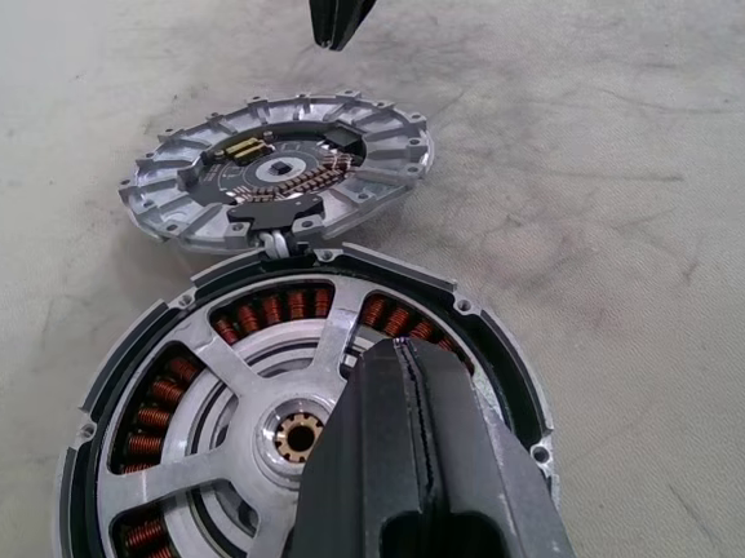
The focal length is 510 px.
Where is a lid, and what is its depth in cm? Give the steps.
Pixel: (273, 175)
Edge pixels: (138, 225), (424, 119)
Span in pixels = sqrt((424 - 138)**2 + (225 - 119)**2) = 305 px
True span ~ 8.9 cm
Depth = focal length * true span / span in pixels = 510 * 8.9 / 305 = 14.9 cm
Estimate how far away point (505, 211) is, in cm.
15.3
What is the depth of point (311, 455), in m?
0.080
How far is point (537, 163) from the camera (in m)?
0.162
